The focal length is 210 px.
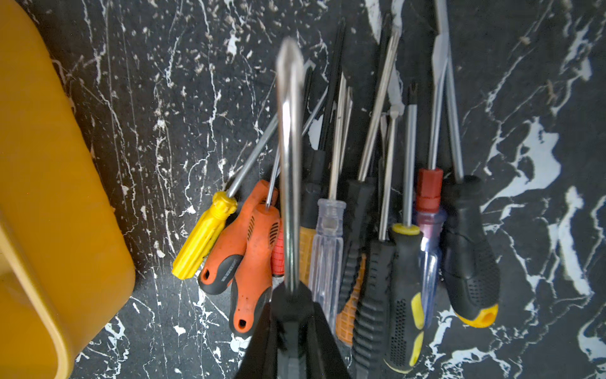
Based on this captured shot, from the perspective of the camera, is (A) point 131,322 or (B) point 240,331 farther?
(A) point 131,322

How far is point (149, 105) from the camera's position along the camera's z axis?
0.142 meters

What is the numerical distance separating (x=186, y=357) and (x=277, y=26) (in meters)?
0.268

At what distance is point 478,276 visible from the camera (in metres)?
0.120

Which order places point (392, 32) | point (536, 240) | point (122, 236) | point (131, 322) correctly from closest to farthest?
1. point (392, 32)
2. point (536, 240)
3. point (122, 236)
4. point (131, 322)

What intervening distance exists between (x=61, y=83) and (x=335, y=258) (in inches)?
8.18

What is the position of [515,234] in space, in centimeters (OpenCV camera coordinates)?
(14.1, 2.5, 13.5)

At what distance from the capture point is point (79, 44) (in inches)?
5.38

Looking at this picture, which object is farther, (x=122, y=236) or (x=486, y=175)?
(x=122, y=236)

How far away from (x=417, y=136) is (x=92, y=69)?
213 mm

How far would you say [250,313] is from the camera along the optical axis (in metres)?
0.129

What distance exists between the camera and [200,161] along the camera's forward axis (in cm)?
14.8

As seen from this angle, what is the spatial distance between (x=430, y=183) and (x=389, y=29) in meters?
0.081

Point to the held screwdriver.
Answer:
(288, 147)

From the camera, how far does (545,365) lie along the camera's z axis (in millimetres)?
158

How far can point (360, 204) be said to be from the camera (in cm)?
11.8

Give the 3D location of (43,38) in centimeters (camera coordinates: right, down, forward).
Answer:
(-16.4, -9.4, 13.8)

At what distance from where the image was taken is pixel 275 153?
14.0cm
